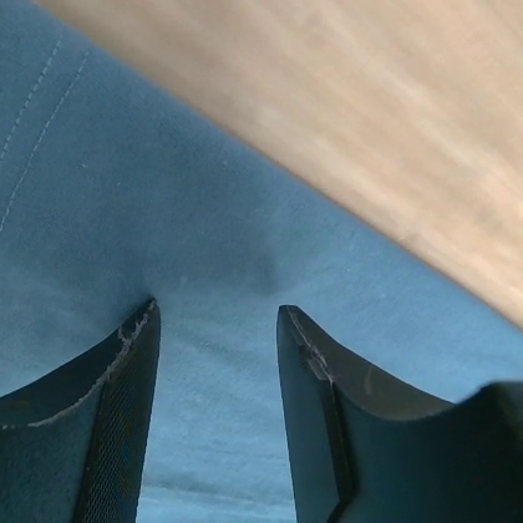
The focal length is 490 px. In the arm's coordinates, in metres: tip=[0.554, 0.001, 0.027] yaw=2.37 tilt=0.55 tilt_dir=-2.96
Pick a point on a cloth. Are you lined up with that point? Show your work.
Cloth: at (51, 193)
Spot straight below the gripper: (212, 296)
Gap right in the image: about -0.043 m
Gap up in the image: about 0.039 m
Image right, in the arm's axes = (cos(yaw), sin(yaw)) = (cos(2.37), sin(2.37)) = (-0.717, 0.697)
Image up, in the arm's axes = (-sin(yaw), cos(yaw)) = (-0.697, -0.717)
Move = gap right * image right + gap up * image up = -0.043 * (-0.717, 0.697) + 0.039 * (-0.697, -0.717) = (0.004, -0.058) m
New position = tip + move = (0.554, 0.001) + (0.004, -0.058) = (0.558, -0.057) m
Distance to move = sqrt(0.004^2 + (-0.058)^2) = 0.058 m
Lined up (within 0.02 m)? 0.058 >= 0.02, so no
